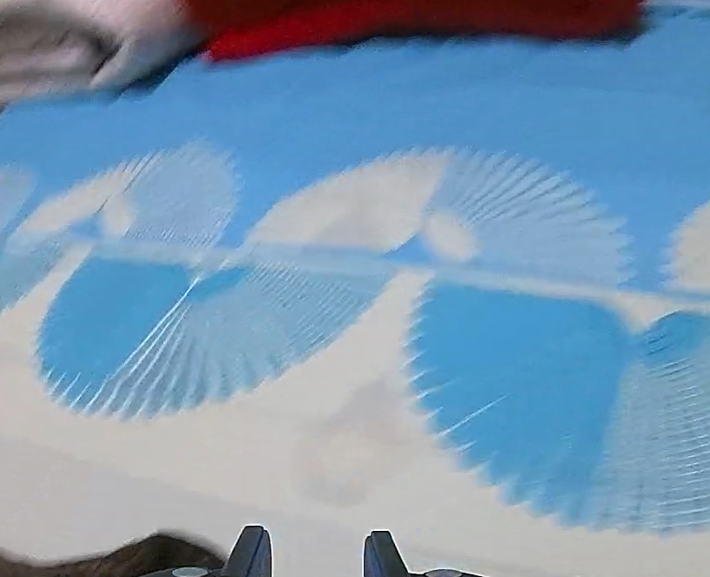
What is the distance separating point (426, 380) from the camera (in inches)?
15.09

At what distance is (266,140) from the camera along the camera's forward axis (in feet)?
2.263

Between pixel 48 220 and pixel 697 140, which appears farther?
pixel 48 220

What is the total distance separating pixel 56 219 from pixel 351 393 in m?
0.466

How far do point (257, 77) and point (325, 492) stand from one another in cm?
66.8

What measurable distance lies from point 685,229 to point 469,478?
263 mm

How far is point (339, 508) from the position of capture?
32.6cm

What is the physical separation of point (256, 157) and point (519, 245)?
31.5 centimetres

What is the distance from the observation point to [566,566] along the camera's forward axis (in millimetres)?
272

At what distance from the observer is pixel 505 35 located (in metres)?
0.798

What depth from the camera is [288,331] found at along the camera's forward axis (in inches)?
17.46

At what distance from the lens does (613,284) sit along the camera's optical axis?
1.351 ft

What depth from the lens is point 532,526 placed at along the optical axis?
29.4 cm

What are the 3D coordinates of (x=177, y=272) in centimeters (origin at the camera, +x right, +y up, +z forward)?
(-14.8, 1.5, 53.3)

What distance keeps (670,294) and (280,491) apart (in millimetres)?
276

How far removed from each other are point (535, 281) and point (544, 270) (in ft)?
0.046

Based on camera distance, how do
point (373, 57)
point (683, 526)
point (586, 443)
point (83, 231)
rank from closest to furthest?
point (683, 526), point (586, 443), point (83, 231), point (373, 57)

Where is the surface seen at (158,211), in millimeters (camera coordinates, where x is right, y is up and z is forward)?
(-193, 81, 626)

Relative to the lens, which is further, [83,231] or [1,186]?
[1,186]

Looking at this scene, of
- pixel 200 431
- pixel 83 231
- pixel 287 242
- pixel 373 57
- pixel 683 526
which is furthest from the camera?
pixel 373 57

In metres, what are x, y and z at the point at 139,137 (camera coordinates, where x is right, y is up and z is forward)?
(-0.274, 0.202, 0.799)

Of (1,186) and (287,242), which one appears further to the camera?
(1,186)

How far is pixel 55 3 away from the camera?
893 mm
